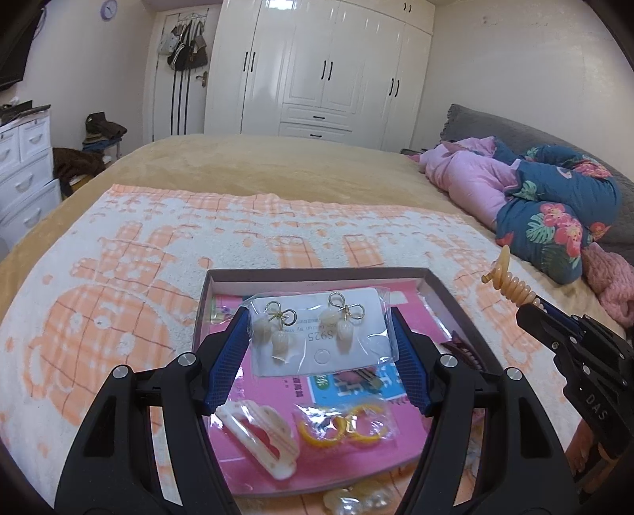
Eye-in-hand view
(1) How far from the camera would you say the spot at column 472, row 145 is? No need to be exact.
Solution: 1.26 m
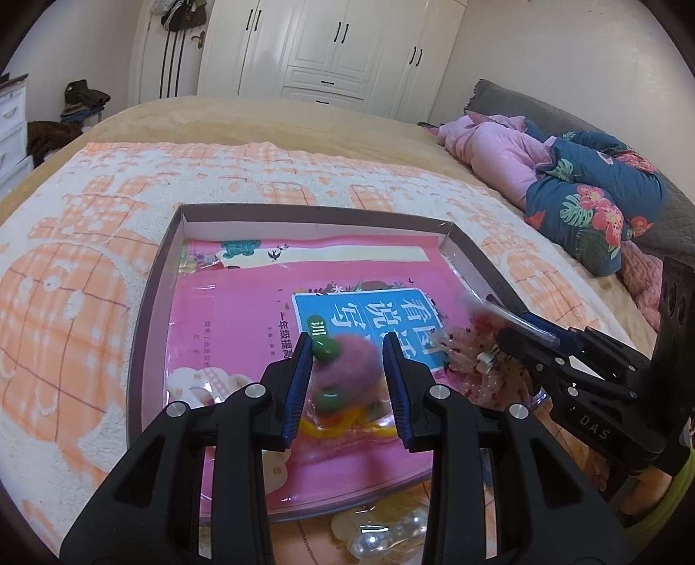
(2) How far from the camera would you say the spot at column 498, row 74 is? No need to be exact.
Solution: 1.50 m
